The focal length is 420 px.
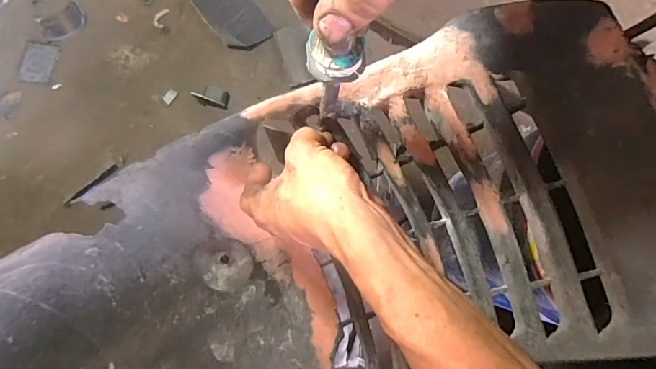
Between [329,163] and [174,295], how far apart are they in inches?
10.58

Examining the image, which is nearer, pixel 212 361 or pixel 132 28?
pixel 212 361

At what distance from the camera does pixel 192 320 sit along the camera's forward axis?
1.470 ft

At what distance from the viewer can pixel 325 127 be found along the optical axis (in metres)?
0.351

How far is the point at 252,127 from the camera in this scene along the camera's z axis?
346mm

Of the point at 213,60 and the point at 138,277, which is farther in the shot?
the point at 213,60

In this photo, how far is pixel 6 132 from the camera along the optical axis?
502mm

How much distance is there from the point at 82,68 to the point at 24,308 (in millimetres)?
291

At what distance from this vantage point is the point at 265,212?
0.292 meters

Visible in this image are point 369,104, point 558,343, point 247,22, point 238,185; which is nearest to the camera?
point 558,343

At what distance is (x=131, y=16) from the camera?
1.778 ft

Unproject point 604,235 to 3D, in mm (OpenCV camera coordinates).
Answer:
(162, 30, 250)

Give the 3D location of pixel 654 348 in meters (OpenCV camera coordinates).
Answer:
(0.169, 0.085, 0.223)

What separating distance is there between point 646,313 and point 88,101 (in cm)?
57.6

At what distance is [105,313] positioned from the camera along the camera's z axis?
0.441 metres

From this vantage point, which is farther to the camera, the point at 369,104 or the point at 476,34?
the point at 369,104

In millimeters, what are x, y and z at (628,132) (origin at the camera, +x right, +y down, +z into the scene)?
(167, -29, 236)

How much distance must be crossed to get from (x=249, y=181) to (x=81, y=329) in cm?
26.5

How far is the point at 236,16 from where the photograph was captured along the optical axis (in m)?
0.523

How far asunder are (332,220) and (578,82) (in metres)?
0.165

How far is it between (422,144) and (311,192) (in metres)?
0.103

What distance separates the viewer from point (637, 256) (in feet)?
0.773

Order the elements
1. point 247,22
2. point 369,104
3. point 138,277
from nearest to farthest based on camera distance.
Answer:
point 369,104 < point 138,277 < point 247,22
